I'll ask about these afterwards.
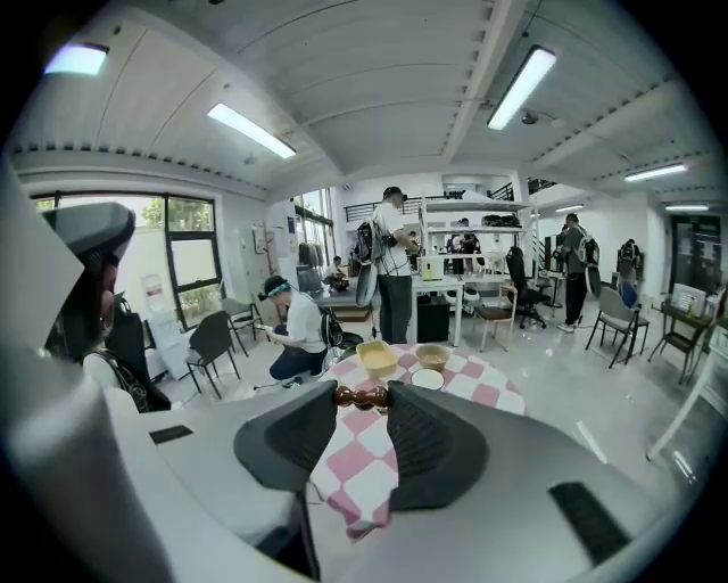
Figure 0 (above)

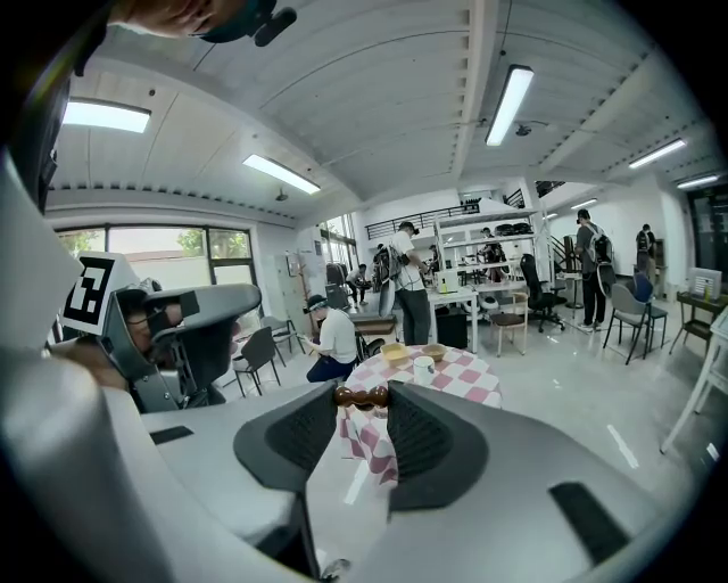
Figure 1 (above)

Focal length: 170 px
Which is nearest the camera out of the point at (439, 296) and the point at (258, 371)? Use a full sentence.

Looking at the point at (439, 296) and the point at (258, 371), what sits nearer the lens is the point at (439, 296).

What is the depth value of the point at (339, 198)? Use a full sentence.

Along the camera's viewing axis, the point at (339, 198) is 3.35 m out.

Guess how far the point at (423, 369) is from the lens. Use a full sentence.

The z-distance from the camera to the point at (423, 369) is 0.54 m.

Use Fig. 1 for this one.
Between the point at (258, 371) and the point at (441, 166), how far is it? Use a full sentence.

The Euclidean distance from the point at (441, 166) to the point at (258, 371) measures 4.54 m.

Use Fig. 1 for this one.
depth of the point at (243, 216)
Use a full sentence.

From where the picture was taken, the point at (243, 216) is about 2.62 m away.

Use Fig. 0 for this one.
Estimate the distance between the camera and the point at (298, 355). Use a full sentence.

Relative to the camera, the point at (298, 355) sits at a depth of 1.40 m.

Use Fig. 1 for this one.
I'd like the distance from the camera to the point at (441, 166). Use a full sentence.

The camera sees the point at (441, 166) at a depth of 2.49 m.

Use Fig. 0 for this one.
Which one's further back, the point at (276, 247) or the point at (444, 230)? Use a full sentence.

Of the point at (276, 247) and the point at (444, 230), the more distant from the viewpoint is the point at (276, 247).

